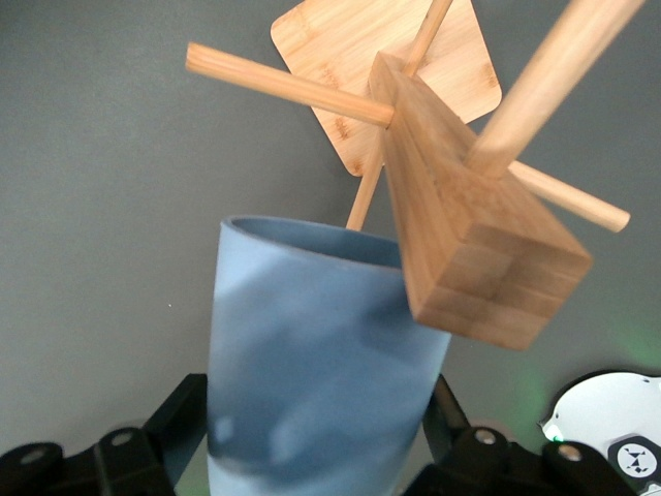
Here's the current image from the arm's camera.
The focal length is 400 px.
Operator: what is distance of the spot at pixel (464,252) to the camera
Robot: 76 mm
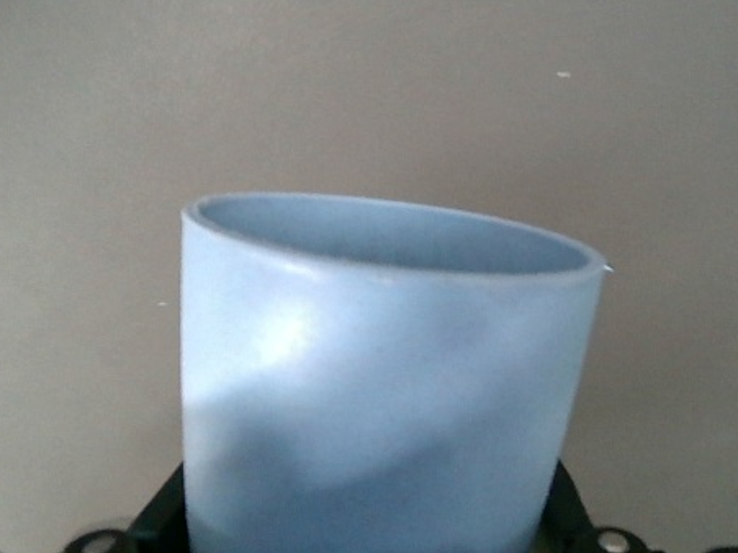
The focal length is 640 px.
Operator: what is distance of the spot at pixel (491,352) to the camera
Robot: 93 mm
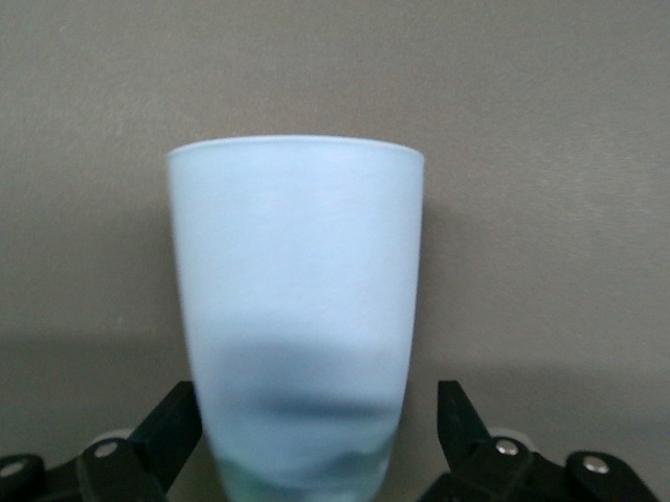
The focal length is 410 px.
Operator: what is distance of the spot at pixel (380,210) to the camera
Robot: 112 mm
